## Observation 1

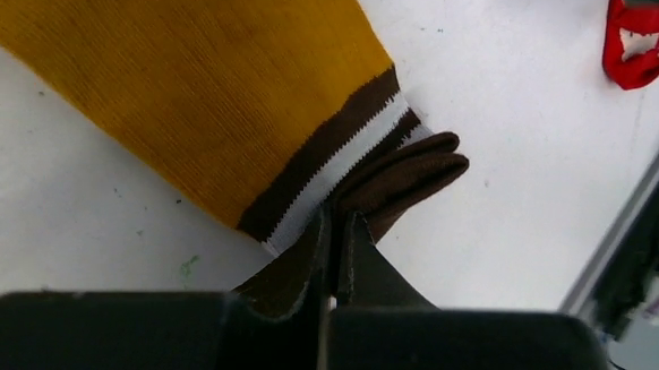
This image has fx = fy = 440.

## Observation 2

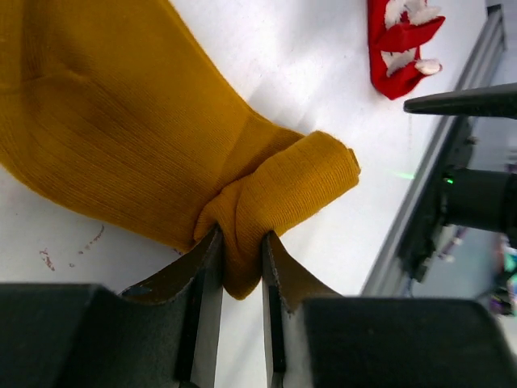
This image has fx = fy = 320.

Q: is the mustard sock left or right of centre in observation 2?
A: Left
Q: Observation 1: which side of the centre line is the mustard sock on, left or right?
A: Left
